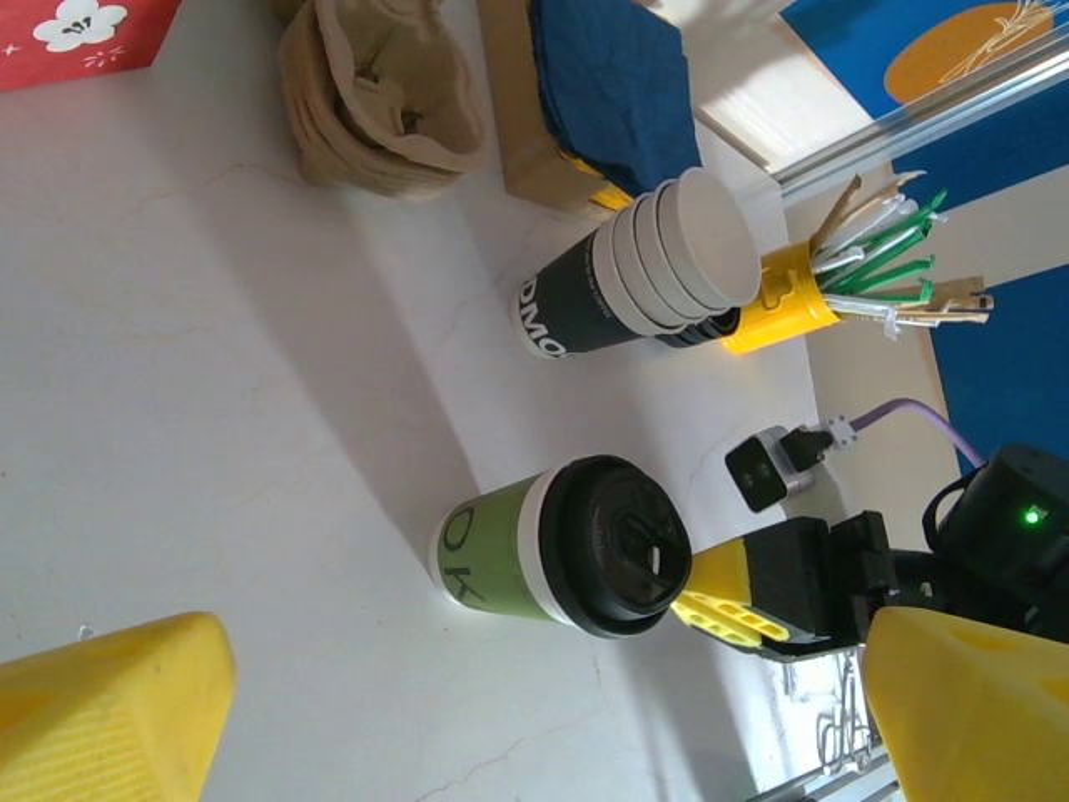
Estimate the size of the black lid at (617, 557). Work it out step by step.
Actual size ~ 8.6 cm
Edges: (589, 458), (638, 630)
Size in pixels = sqrt((638 - 589)**2 + (630 - 458)**2) = 179 px
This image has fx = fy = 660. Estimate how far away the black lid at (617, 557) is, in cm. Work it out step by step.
Distance = focal length * actual size / size in pixels = 660 * 8.6 / 179 = 31.7 cm
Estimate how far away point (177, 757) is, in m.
0.082
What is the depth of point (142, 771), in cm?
7.5
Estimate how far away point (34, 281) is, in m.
0.285
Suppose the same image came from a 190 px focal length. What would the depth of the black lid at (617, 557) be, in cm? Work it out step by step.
Distance = focal length * actual size / size in pixels = 190 * 8.6 / 179 = 9.1 cm
